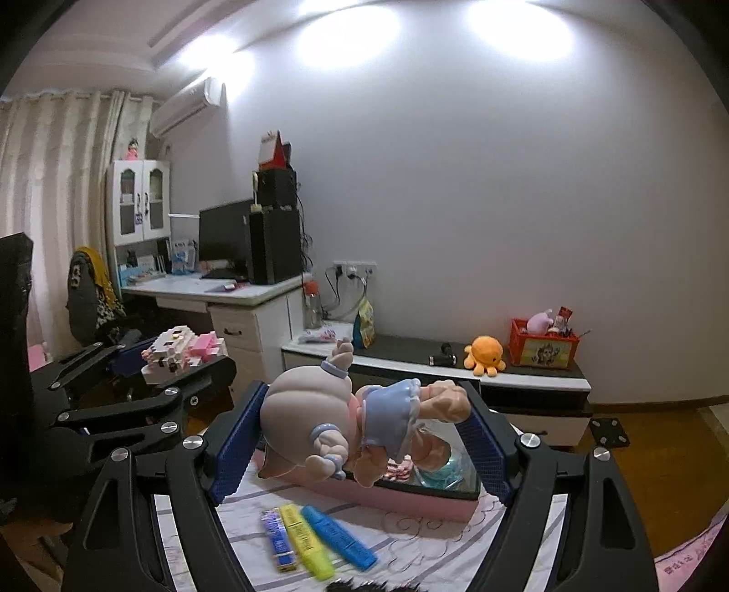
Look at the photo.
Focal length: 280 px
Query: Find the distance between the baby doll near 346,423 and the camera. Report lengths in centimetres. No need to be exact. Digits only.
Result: 8
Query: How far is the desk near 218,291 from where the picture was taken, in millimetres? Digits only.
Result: 1260
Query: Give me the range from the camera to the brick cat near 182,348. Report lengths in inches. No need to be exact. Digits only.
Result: 5
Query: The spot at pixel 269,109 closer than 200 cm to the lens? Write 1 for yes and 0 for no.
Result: 1
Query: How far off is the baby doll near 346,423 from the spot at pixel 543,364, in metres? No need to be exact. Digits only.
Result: 1.32
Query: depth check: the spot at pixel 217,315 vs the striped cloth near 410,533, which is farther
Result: spot at pixel 217,315
